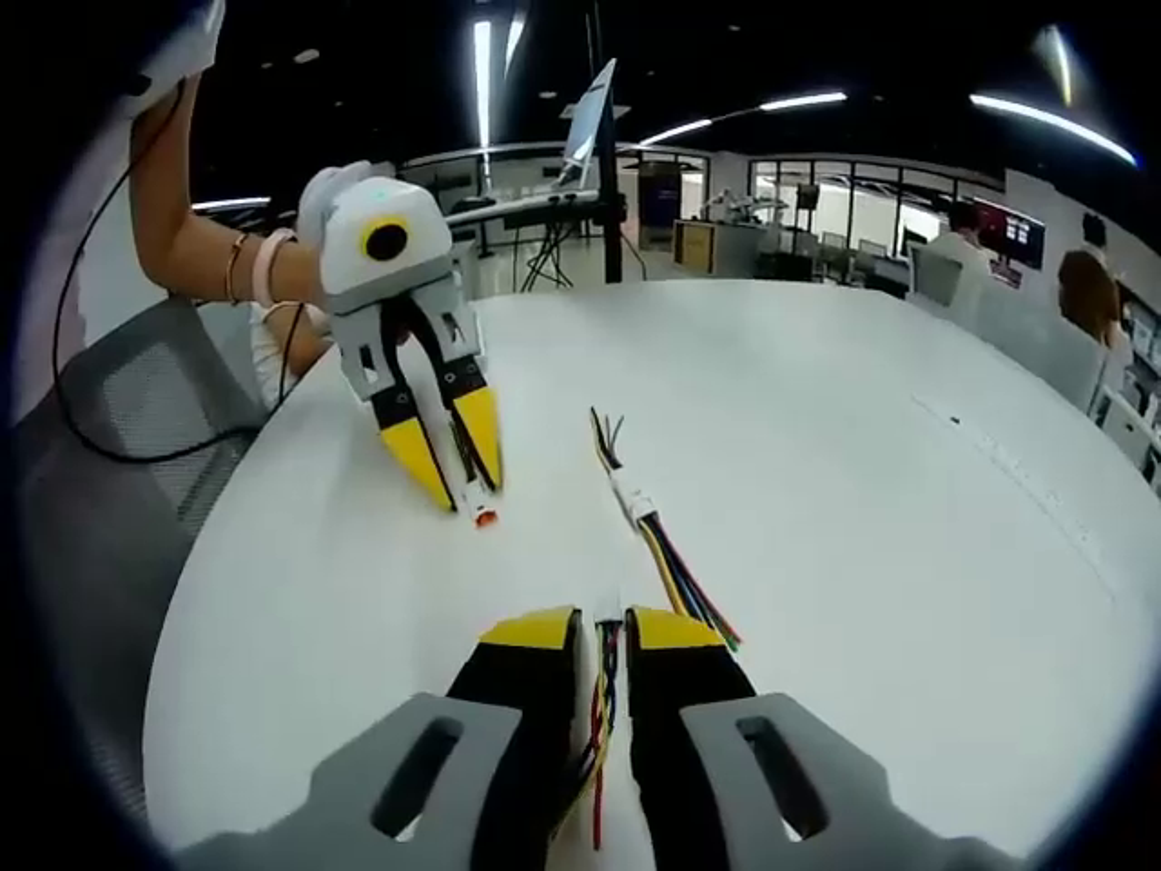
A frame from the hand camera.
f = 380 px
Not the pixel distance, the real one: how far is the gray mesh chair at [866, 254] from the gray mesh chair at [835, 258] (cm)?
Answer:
54.4 cm
